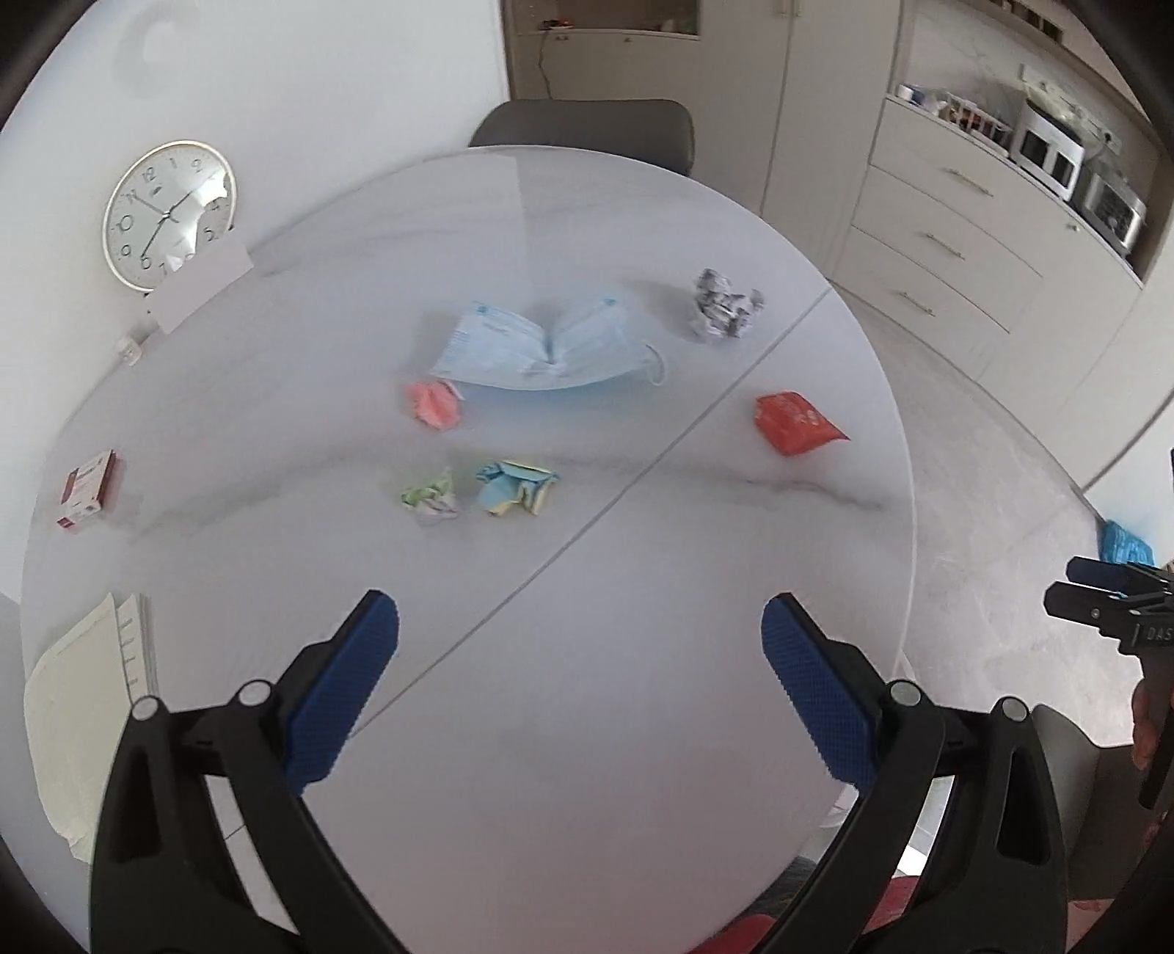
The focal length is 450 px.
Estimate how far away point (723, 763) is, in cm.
21.3
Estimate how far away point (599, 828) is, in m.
0.196
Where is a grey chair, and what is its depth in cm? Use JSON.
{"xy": [588, 129], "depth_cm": 70.5}
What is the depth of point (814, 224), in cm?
150.5
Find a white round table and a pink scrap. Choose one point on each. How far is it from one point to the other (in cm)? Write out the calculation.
White round table: pixel (588, 661), depth: about 25.0 cm
Pink scrap: pixel (435, 401), depth: about 32.8 cm
Gap in the image plane: about 20.1 cm
Depth gap = 32.8 - 25.0 = 7.8 cm
Distance = sqrt(gap in the image plane^2 + depth gap^2) = sqrt(20.1^2 + 7.8^2) = 21.6 cm
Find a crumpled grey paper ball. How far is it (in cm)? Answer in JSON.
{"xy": [723, 305], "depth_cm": 35.6}
